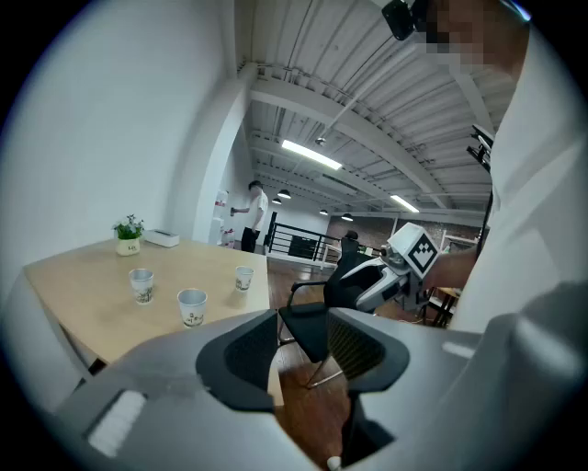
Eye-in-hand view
What's the front-to-back distance from the point at 192,260 to the point at 378,172, relative to the camera?
Compared with the point at 192,260, the point at 378,172 is farther from the lens by 215 centimeters.
Please tell me the depth of the point at 180,249 as seen from the camera.
Seen from the camera, the point at 180,249 lies at a depth of 62 centimeters.
the depth at the point at 221,169?
The z-distance from the camera to the point at 221,169 is 133 centimeters.
Is the point at 303,203 nearer than 800 centimeters to the camera or not? (Y/N)
Y
Along the viewing direction, how far away is the point at 288,244?
Seen from the camera, the point at 288,244 lies at a depth of 395 centimeters.
